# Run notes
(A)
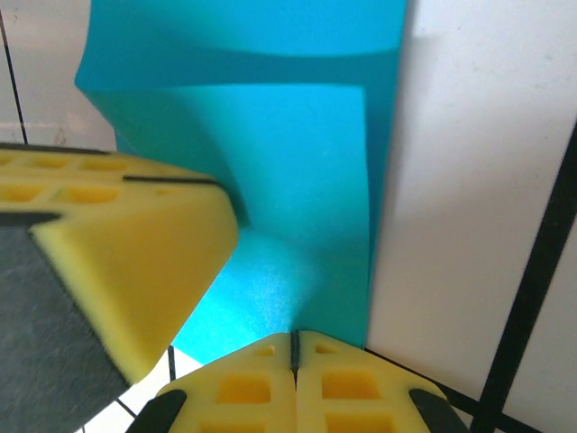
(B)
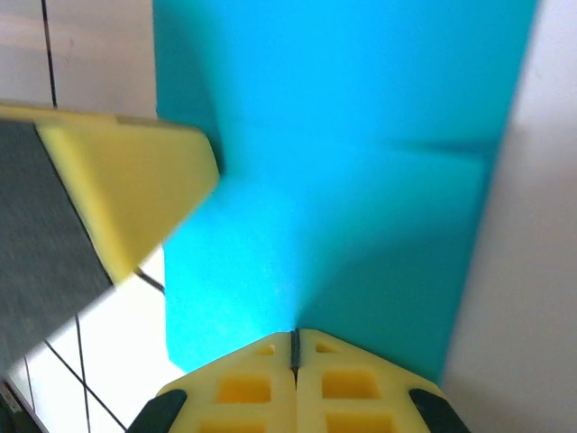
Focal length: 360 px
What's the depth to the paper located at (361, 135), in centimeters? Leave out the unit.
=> 7.3
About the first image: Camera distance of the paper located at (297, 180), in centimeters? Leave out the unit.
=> 7.9
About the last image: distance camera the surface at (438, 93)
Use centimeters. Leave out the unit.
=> 6.2
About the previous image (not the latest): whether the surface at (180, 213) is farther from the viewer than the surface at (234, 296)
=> no
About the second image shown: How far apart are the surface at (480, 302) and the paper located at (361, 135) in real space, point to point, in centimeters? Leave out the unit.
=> 3.9
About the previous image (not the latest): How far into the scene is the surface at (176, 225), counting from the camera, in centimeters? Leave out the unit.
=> 6.9
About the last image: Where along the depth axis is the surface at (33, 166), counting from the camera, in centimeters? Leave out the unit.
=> 6.2
